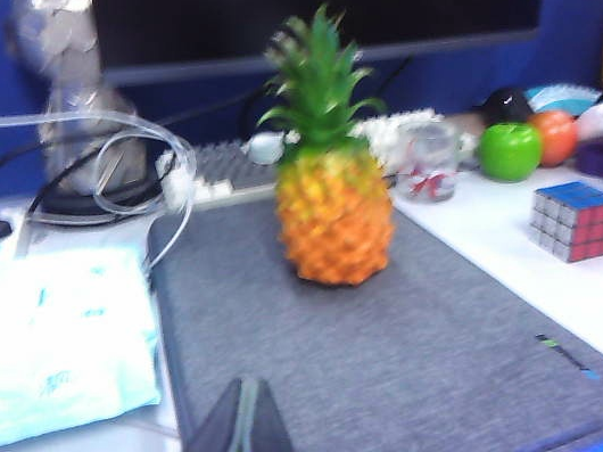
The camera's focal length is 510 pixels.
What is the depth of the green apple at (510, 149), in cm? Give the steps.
True size: about 7.8 cm
Edges: (510, 123), (510, 180)
Size in pixels = 180 - 123 = 57 px
Distance = focal length * true size / size in pixels = 510 * 7.8 / 57 = 69.8 cm
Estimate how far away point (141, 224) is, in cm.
63.0
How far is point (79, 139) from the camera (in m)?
0.610
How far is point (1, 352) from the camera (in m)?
0.335
